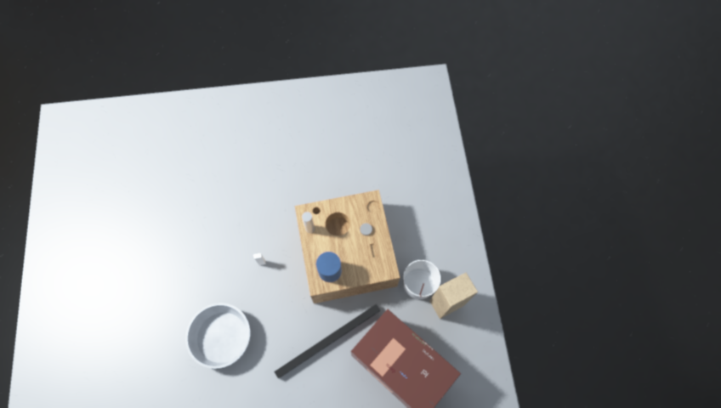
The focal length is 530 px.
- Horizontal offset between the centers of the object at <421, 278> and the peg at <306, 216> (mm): 222
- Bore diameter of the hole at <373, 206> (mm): 25
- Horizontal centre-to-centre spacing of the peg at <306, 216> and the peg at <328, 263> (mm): 87
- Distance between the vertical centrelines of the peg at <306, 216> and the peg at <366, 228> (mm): 102
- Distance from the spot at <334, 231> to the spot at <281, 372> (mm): 272
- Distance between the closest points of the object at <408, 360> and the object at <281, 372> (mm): 14
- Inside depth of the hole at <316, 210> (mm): 28
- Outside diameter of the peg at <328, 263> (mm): 42
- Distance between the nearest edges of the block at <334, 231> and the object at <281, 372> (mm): 27
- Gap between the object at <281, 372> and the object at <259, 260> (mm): 183
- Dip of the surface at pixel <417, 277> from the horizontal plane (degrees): 0
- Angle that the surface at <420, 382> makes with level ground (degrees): 0
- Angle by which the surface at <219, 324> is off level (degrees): 0
